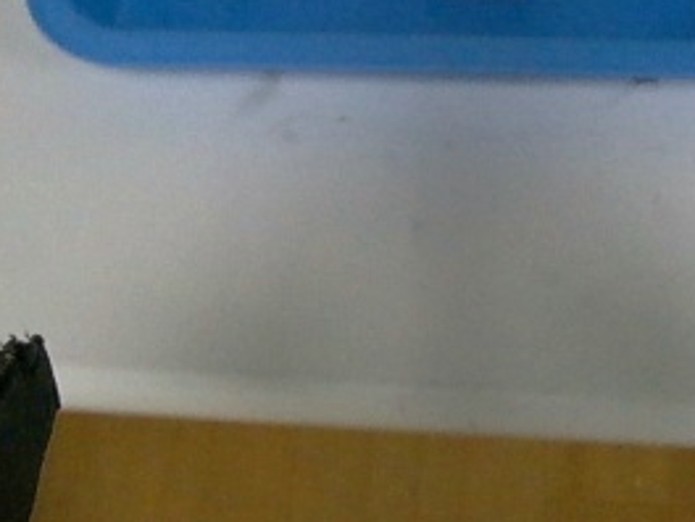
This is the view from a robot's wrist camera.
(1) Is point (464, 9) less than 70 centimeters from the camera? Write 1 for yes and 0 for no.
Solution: 1
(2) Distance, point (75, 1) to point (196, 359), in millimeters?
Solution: Approx. 123 millimeters
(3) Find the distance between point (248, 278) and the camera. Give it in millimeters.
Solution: Approx. 330 millimeters
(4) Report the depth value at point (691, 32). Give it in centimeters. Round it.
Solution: Approx. 35 centimeters
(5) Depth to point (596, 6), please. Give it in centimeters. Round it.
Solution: Approx. 36 centimeters
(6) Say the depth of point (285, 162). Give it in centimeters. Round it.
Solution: Approx. 34 centimeters
